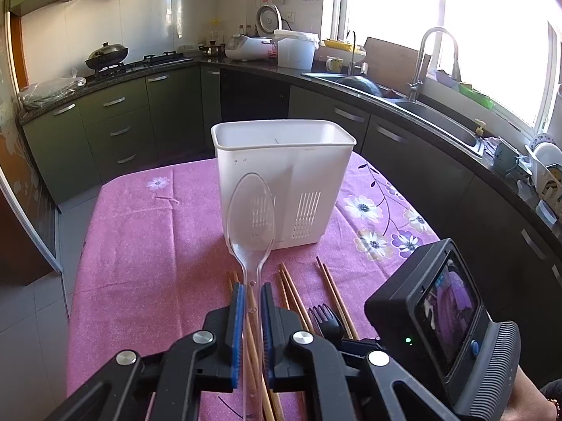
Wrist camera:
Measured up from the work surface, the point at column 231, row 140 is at 13.9 centimetres.
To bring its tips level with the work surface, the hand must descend 13.6 centimetres.
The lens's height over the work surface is 25.4 centimetres.
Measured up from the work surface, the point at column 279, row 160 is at 14.1 centimetres.
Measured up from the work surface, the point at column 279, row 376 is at 17.8 centimetres.
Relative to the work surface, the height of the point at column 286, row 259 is 0.0 centimetres.
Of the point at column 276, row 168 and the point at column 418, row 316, the point at column 276, row 168 is lower.
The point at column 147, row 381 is 17.6 centimetres above the work surface.
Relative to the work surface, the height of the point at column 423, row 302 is 16.3 centimetres.
